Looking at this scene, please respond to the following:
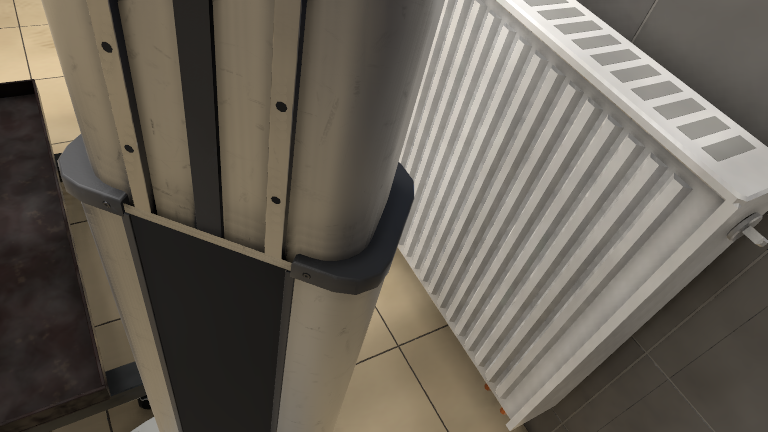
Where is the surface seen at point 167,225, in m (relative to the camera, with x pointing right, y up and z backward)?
(-0.130, -0.006, -0.317)

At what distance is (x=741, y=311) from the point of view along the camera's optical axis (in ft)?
2.065

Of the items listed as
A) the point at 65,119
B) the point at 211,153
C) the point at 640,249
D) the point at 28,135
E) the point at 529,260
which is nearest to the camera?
the point at 211,153

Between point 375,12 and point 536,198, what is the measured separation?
53.1 cm

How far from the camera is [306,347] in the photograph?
14.77 inches

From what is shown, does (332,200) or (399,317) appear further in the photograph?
(399,317)

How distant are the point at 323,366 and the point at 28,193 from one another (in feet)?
2.774

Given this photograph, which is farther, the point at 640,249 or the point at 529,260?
the point at 529,260

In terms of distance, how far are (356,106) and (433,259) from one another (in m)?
0.746

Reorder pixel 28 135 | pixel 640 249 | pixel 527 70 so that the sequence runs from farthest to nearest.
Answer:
pixel 28 135 → pixel 527 70 → pixel 640 249

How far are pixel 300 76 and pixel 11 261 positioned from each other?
881mm

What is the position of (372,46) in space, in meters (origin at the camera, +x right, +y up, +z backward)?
(-0.004, 0.066, -0.207)

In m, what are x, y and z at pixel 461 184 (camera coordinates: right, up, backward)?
(0.120, 0.049, -0.820)

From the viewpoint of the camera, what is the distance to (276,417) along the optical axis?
18.88 inches

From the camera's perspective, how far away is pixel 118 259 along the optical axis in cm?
36.2

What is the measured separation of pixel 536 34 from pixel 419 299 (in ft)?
2.432

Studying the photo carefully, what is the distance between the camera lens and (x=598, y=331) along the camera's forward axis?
0.645 meters

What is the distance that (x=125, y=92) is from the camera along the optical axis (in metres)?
0.250

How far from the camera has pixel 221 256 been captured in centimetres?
32.4

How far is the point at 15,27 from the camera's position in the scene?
5.240 ft

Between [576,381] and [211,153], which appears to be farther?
[576,381]

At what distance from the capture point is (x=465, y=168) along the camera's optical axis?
801mm

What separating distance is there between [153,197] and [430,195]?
639mm
